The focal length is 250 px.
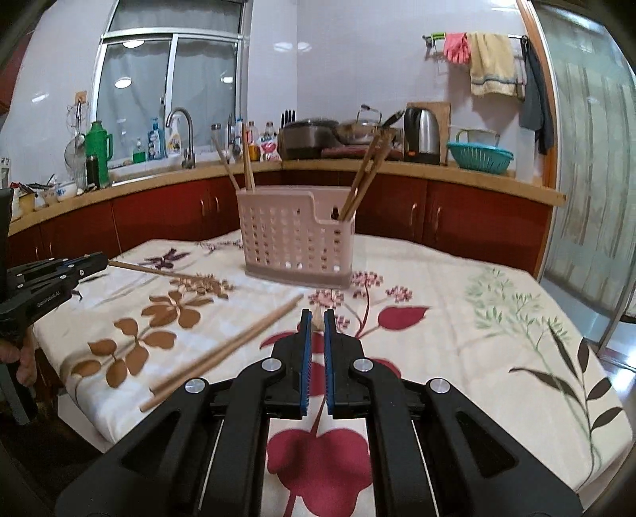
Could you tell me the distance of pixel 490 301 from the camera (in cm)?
31.7

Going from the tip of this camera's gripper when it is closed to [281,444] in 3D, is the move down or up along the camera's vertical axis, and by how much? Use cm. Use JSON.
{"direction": "down", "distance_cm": 11.0}

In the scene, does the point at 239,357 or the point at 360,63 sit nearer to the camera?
the point at 239,357

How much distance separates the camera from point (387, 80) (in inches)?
43.89

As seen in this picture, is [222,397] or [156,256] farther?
[156,256]

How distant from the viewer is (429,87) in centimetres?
96.9

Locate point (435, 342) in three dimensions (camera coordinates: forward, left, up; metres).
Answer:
(0.252, -0.138, -0.101)

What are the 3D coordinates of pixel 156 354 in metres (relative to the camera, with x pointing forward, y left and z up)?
(0.227, 0.193, -0.116)

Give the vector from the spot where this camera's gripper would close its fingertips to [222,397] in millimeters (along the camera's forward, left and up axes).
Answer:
(-65, 31, -8)

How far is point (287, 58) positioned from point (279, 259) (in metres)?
1.918

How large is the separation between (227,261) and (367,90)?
4.477 feet

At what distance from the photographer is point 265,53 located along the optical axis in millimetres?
1336

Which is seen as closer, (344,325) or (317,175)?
(344,325)

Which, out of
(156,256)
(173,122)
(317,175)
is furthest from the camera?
(173,122)

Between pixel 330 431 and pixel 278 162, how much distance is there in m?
1.123

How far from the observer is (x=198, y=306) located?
326 mm

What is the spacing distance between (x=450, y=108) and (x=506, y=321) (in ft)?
3.753

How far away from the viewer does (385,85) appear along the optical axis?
1.138 m

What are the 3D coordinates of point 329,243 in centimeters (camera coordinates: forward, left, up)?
(34.9, -1.6, 1.9)

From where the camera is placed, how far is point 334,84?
4.539 feet

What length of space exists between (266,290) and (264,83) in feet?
5.634

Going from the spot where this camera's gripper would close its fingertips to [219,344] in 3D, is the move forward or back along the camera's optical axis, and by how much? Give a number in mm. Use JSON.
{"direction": "forward", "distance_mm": 123}

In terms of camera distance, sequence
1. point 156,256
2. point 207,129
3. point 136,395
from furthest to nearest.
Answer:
point 207,129
point 156,256
point 136,395

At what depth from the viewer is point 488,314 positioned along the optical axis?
0.287 meters

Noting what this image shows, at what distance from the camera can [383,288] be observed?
1.229 feet

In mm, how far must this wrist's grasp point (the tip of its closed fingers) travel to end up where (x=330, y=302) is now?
215

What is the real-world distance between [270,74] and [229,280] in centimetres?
175.8
